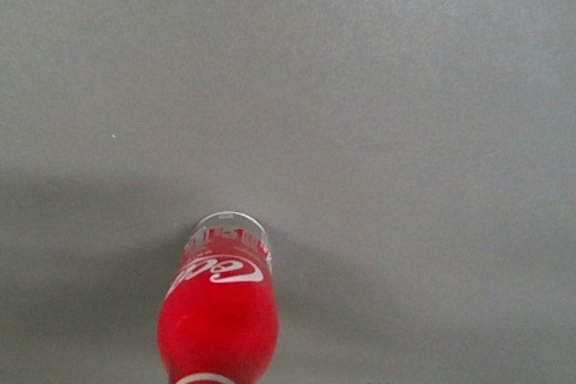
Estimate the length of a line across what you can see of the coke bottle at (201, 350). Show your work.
Actual size ≈ 4.4 cm
Opposite edges: (159, 350), (273, 351)
Apparent size = √((273 − 159)² + (351 − 350)²) = 114 px
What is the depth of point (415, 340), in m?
0.34
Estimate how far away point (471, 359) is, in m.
0.34
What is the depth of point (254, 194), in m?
0.32
